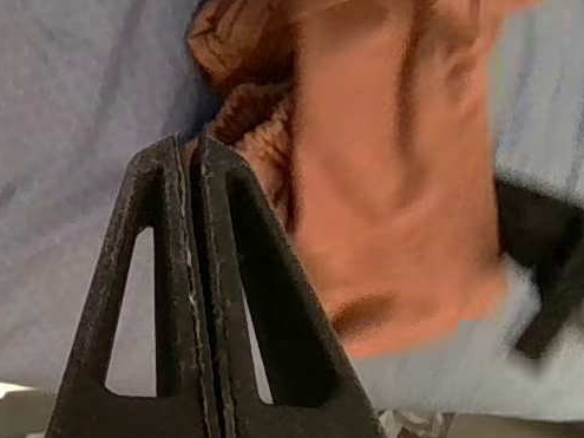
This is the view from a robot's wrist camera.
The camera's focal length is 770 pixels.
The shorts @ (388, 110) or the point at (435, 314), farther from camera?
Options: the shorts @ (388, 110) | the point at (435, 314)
the point at (435, 314)
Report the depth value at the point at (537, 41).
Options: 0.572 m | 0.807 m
0.572 m
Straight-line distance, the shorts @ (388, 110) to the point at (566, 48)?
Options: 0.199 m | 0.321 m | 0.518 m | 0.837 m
0.321 m
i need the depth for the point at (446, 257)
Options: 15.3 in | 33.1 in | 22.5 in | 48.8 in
15.3 in
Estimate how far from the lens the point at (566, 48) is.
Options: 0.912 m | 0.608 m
0.608 m
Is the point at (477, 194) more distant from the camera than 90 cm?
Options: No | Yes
No
